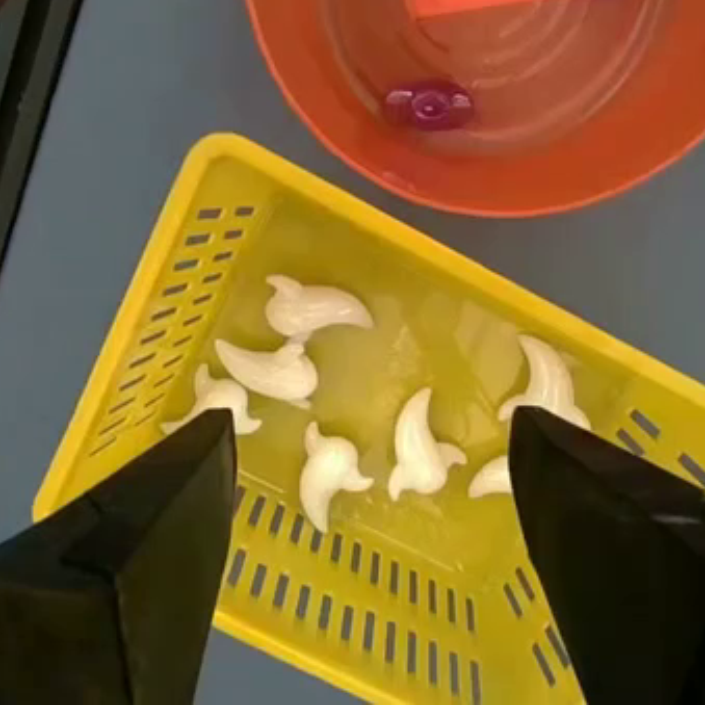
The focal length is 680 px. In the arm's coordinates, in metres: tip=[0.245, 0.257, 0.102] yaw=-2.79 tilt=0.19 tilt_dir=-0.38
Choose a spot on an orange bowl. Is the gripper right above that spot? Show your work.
Orange bowl: at (604, 71)
Spot straight below the gripper: (396, 317)
Error right in the image ≈ 0.053 m
Error up in the image ≈ 0.070 m
Image right, in the arm's axes = (cos(yaw), sin(yaw)) = (cos(-2.79), sin(-2.79)) = (-0.939, -0.344)
Image up, in the arm's axes = (-sin(yaw), cos(yaw)) = (0.344, -0.939)
Move = error right × image right + error up × image up = 0.053 × (-0.939, -0.344) + 0.070 × (0.344, -0.939) = (-0.026, -0.084) m
New position = tip + move = (0.245, 0.257) + (-0.026, -0.084) = (0.219, 0.173) m
Distance to move = √((-0.026)² + (-0.084)²) = 0.088 m
Lined up (within 0.02 m)? 0.088 ≥ 0.02, so no
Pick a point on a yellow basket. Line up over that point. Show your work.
Yellow basket: at (392, 602)
Spot straight below the gripper: (396, 317)
Error right in the image ≈ 0.002 m
Error up in the image ≈ -0.085 m
Image right, in the arm's axes = (cos(yaw), sin(yaw)) = (cos(-2.79), sin(-2.79)) = (-0.939, -0.344)
Image up, in the arm's axes = (-sin(yaw), cos(yaw)) = (0.344, -0.939)
Move = error right × image right + error up × image up = 0.002 × (-0.939, -0.344) + (-0.085) × (0.344, -0.939) = (-0.031, 0.079) m
New position = tip + move = (0.245, 0.257) + (-0.031, 0.079) = (0.214, 0.336) m
Distance to move = √((-0.031)² + 0.079²) = 0.085 m
Lined up before the move (within 0.02 m)? 0.085 ≥ 0.02, so no
